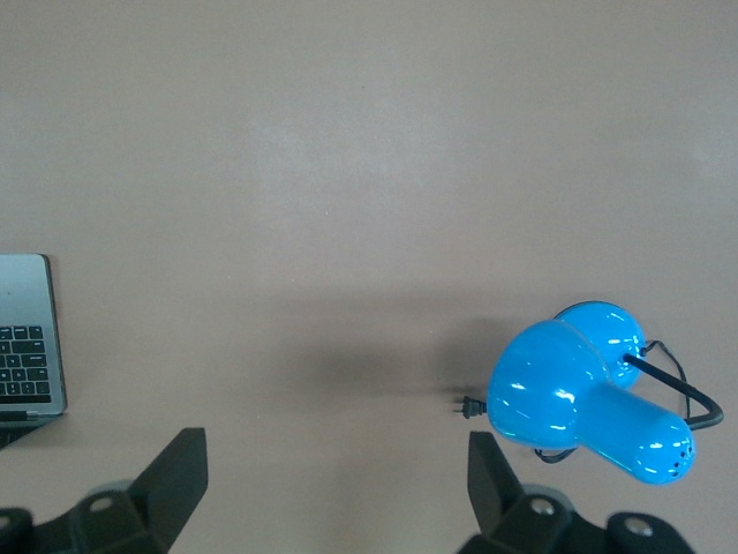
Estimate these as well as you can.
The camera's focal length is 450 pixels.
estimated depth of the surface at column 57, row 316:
57.2 centimeters.
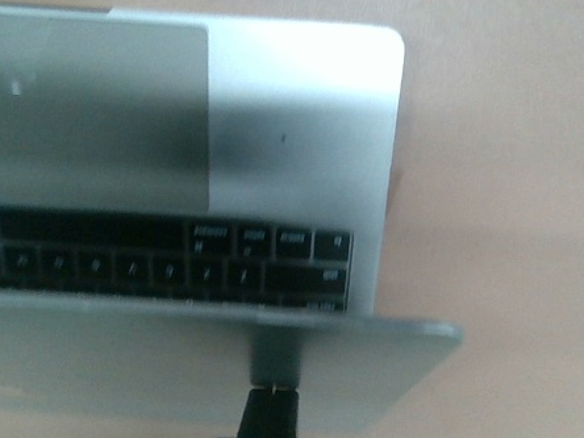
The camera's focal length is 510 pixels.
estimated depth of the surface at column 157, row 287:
26.1 centimeters.
